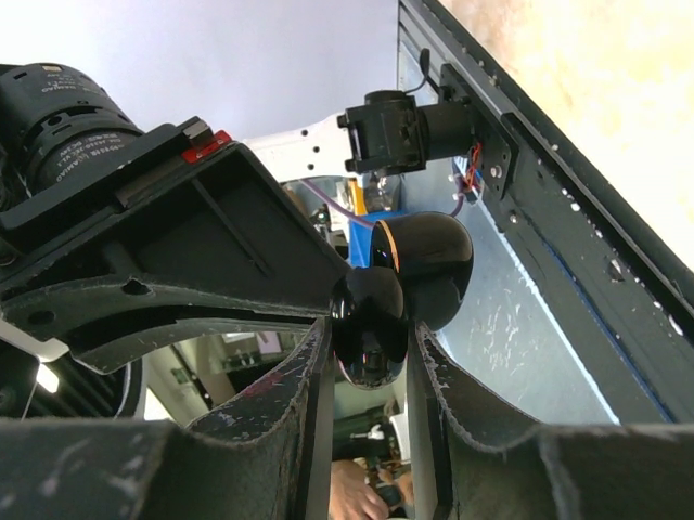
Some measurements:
Work out how far the point at (603, 151) is from the camera's viewpoint. Use a full sentence. The image puts the point at (603, 151) at a depth of 332 millimetres.
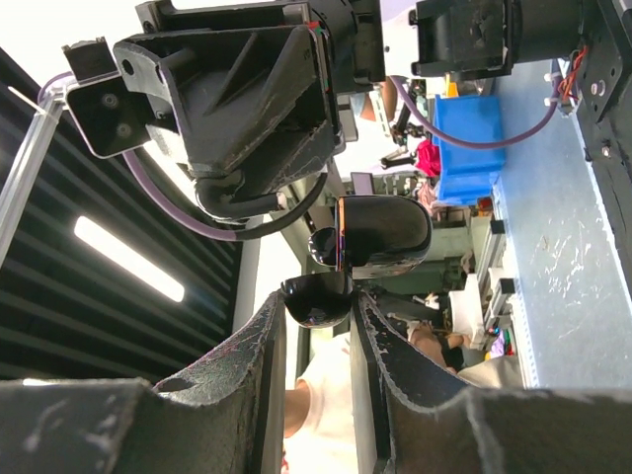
Work out how far the point at (448, 102) is from the camera's viewpoint. Use a full sentence. The image puts the point at (448, 102) at a depth of 790 millimetres.
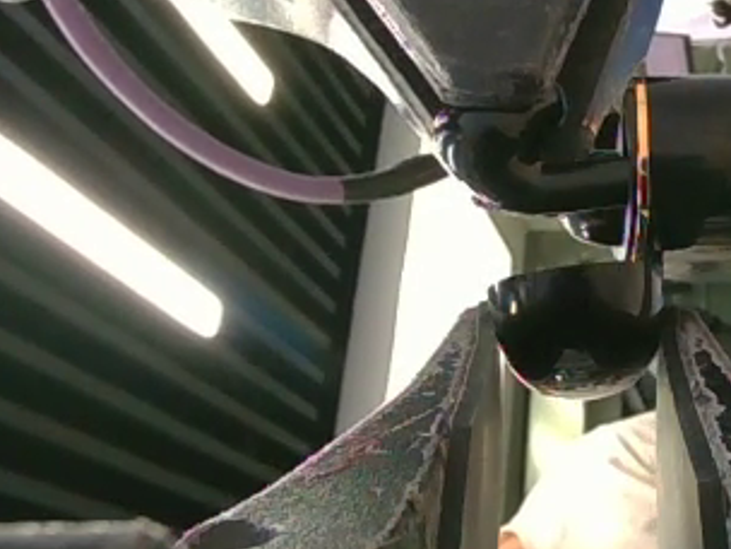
Work out how far the point at (390, 321) is from the camera's viewpoint. Use a full sentence. The image puts the point at (390, 321) at a depth of 4442 millimetres.
